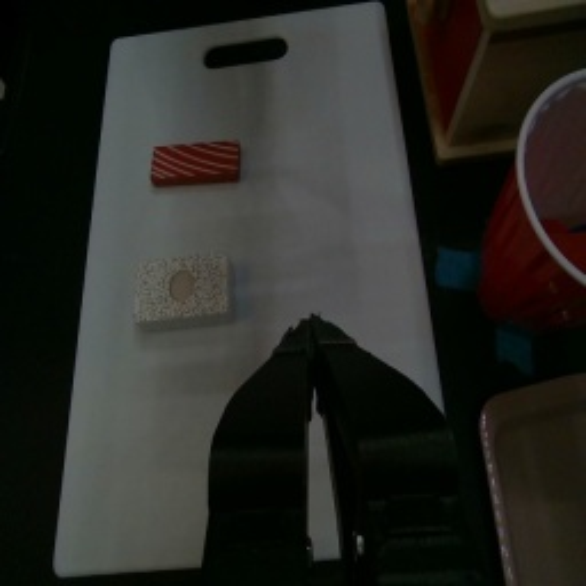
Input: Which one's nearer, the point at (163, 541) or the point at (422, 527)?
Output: The point at (422, 527).
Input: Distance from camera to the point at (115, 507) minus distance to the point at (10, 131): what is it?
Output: -96 mm.
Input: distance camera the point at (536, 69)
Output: 236 mm.
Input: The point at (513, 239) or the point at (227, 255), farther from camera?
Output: The point at (227, 255).
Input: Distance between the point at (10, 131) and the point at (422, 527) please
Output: 420 mm.
